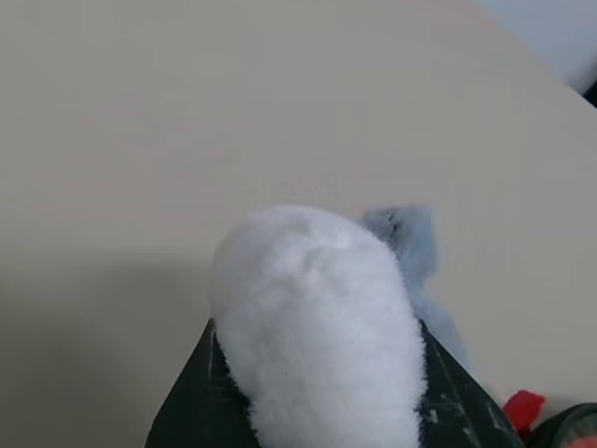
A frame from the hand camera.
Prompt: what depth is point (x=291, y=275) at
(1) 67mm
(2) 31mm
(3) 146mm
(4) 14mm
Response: 1

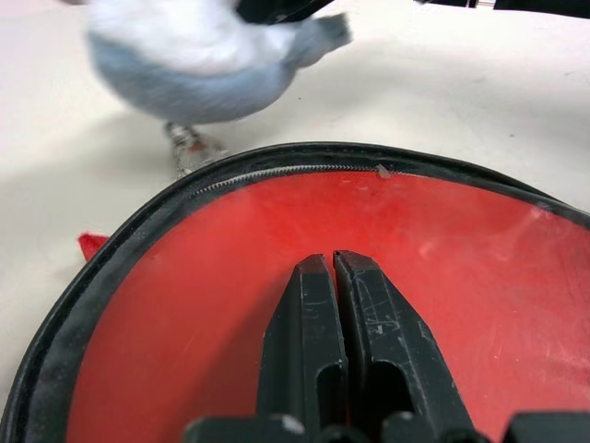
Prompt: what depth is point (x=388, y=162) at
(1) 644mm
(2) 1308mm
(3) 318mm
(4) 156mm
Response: 4

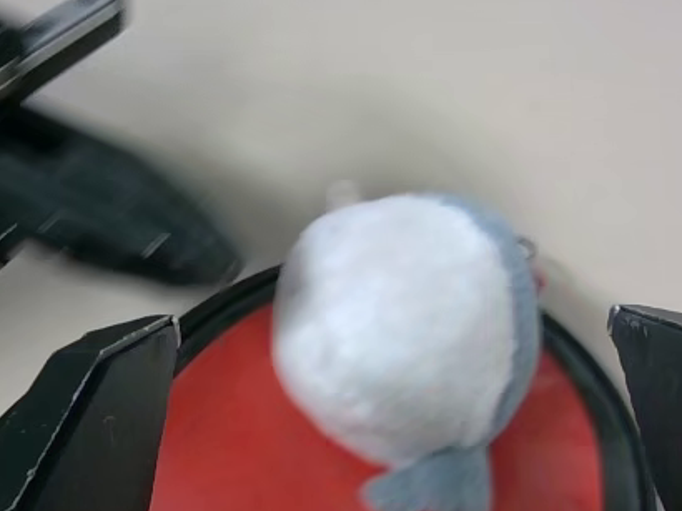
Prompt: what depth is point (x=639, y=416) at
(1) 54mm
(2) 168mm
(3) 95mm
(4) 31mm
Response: 3

